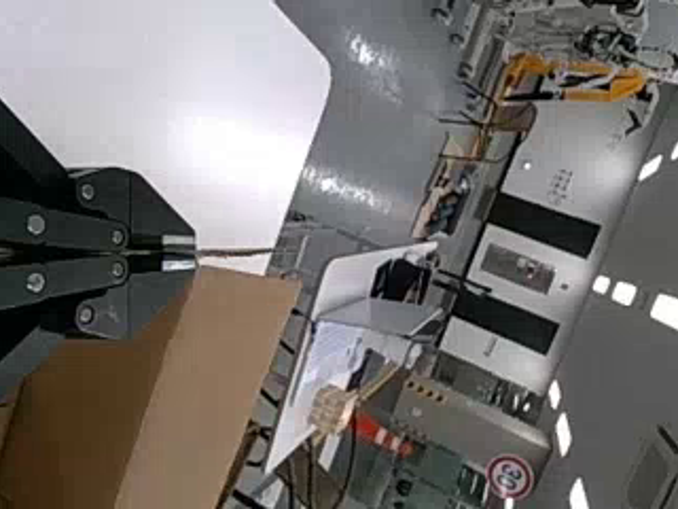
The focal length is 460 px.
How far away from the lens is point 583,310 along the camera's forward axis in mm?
8654

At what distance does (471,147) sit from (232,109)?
5.304m

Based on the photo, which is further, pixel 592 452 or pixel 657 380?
pixel 592 452

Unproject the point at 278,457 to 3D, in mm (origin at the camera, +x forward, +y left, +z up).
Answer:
(1244, 158, -543)

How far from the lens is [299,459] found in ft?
7.285

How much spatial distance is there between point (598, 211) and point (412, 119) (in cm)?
687.3

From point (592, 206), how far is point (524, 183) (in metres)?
1.380

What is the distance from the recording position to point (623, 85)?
511.9 centimetres

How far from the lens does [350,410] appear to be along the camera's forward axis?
54.04 inches

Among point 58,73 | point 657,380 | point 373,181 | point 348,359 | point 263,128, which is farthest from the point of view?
point 657,380

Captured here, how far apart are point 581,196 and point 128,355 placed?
977.8 centimetres

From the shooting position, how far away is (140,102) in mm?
337

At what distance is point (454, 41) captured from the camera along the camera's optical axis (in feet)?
11.171

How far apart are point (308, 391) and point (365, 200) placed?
6.984ft

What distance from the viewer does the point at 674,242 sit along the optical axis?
17.051 ft

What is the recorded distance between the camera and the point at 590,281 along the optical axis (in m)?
8.590

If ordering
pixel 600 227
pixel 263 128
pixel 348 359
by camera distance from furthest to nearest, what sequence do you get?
pixel 600 227 → pixel 348 359 → pixel 263 128

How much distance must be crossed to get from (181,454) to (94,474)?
0.057 metres

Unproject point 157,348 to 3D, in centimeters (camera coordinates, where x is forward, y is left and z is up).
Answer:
(27.9, 10.6, -5.6)

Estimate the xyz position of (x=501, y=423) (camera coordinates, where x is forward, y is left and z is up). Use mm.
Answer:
(7421, -2710, -2816)

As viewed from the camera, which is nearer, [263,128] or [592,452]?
[263,128]

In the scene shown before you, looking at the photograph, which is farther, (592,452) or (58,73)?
(592,452)

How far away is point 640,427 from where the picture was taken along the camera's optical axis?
13.440 ft
